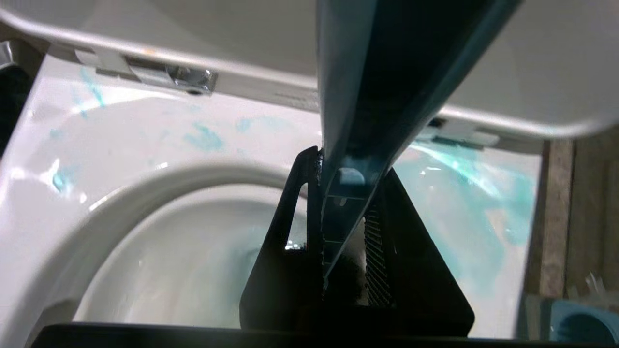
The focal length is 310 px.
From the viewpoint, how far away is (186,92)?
227 mm

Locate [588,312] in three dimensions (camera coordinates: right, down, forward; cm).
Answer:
(39.6, 19.6, 42.9)

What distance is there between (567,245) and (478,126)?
579 mm

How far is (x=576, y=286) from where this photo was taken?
0.56m

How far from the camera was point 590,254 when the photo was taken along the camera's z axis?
23.11 inches

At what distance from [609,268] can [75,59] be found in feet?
2.83

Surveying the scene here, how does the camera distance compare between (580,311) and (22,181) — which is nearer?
(22,181)

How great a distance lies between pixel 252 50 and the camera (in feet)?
0.57

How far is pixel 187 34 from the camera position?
0.17 m

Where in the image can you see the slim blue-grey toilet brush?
(381, 96)

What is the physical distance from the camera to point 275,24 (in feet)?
0.50

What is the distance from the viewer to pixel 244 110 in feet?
0.74

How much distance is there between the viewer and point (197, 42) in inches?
7.00

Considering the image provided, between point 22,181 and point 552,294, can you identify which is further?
point 552,294

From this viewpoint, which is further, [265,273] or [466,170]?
[466,170]

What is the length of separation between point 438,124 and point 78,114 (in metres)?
0.26

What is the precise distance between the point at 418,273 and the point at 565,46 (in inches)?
5.63

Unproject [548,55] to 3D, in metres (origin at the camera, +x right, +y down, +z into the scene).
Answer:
(0.116, -0.058, 0.147)
